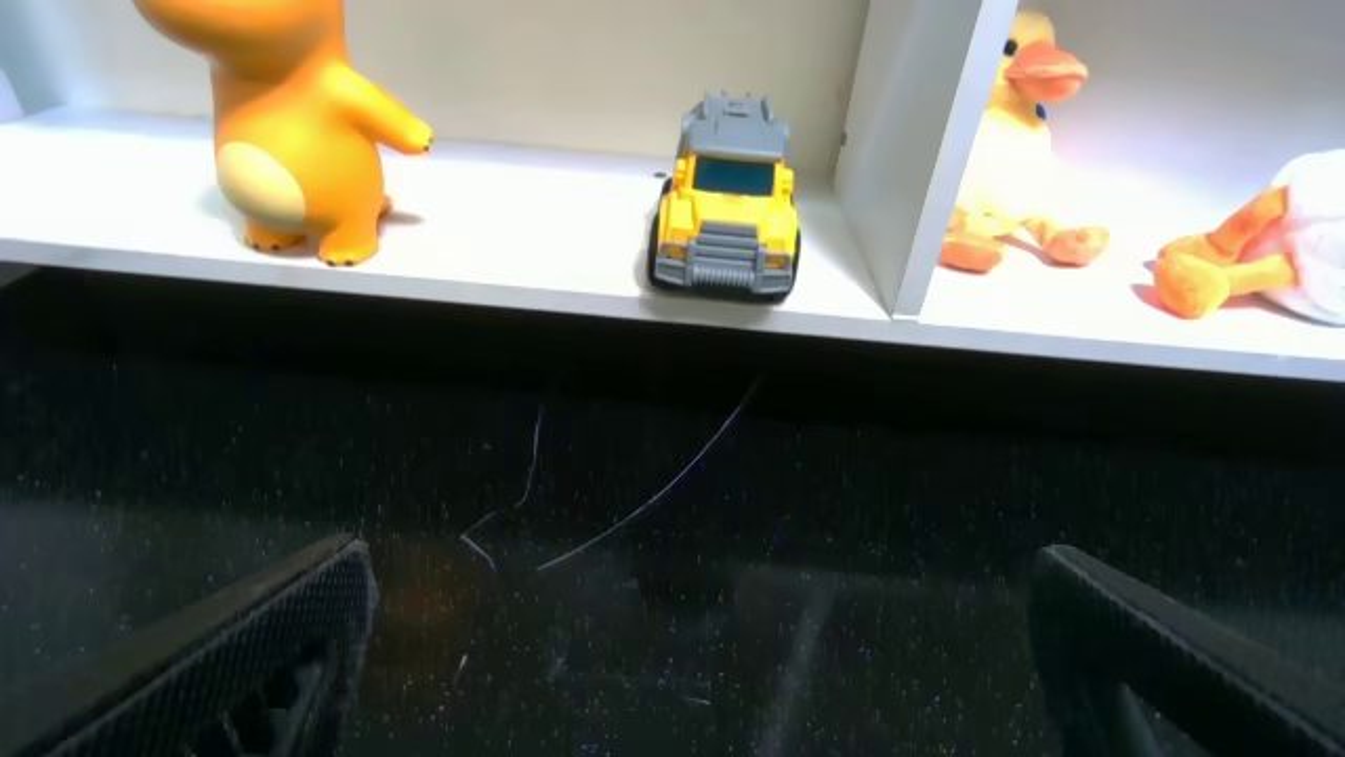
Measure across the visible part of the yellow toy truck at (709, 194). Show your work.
Actual size ≈ 5.4 cm
Edge pixels: (663, 189), (793, 203)
Size in pixels = √((793 − 663)² + (203 − 189)²) = 131 px
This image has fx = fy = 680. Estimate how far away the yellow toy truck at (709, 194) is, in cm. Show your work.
Distance = focal length × actual size ÷ size in pixels = 680 × 5.4 ÷ 131 = 28.0 cm
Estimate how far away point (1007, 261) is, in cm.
34.2
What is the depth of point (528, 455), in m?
0.347
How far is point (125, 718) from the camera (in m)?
0.058
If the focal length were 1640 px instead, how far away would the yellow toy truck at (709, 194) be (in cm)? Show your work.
Distance = focal length × actual size ÷ size in pixels = 1640 × 5.4 ÷ 131 = 67.6 cm
